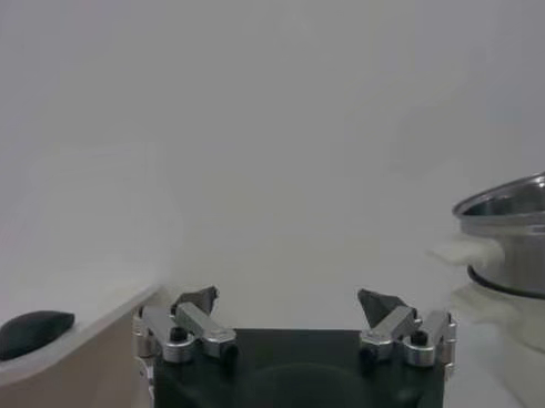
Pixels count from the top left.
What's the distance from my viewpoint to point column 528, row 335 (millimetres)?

About 338 millimetres.

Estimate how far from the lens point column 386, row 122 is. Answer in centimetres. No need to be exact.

The camera is 63 centimetres from point column 386, row 122.

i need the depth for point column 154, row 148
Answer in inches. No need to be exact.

26 inches, roughly.

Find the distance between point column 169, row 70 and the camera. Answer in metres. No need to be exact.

About 0.63 metres.

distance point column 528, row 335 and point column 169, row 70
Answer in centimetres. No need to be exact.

They're about 62 centimetres apart.

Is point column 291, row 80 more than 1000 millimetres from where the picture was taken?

No.

